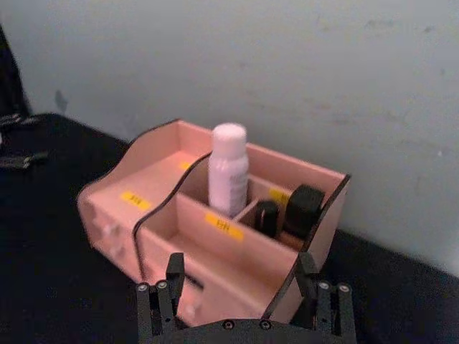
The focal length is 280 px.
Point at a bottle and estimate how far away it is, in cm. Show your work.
Position in the image: (228, 160)
Opposite edges: (209, 170), (247, 170)
Apparent span = 247 - 209 = 38 px
Real span ≈ 4.1 cm
Distance = focal length * real span / apparent span = 280 * 4.1 / 38 = 30.2 cm
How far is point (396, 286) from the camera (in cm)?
35.1
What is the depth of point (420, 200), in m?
0.373
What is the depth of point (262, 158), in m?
0.377
